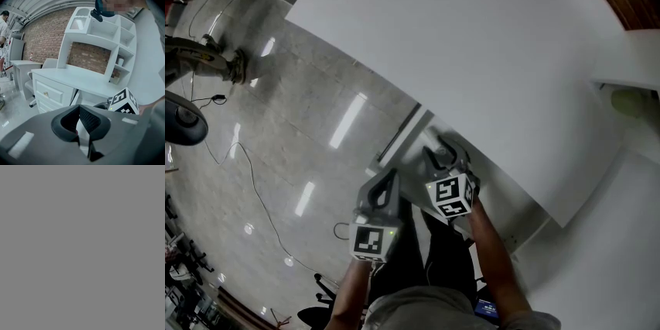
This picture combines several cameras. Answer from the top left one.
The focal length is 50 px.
- depth order pixel (x=68, y=86) vs pixel (x=52, y=100) - farther: pixel (x=52, y=100)
- camera-to-pixel (x=91, y=41) distance (cm): 58
- the brass knob seen at (x=46, y=94) vs pixel (x=79, y=42) farther: pixel (x=79, y=42)
